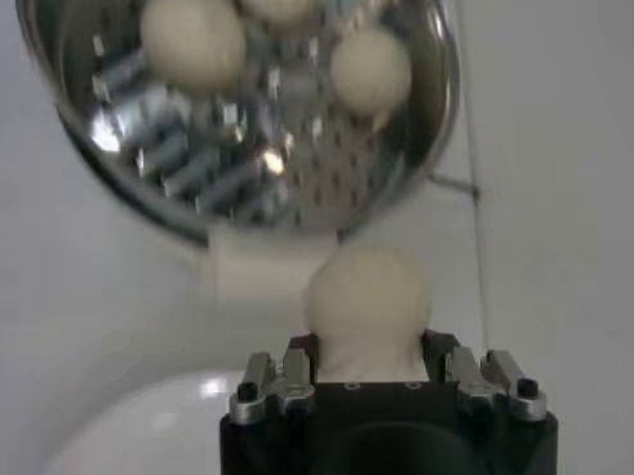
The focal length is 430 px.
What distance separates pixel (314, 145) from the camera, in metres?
approx. 0.368 m
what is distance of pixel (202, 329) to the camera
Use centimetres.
approx. 44.8 cm
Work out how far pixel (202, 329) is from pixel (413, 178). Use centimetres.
approx. 27.2 cm
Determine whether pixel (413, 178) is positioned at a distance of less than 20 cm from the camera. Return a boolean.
false
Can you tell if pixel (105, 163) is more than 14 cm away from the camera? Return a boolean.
true
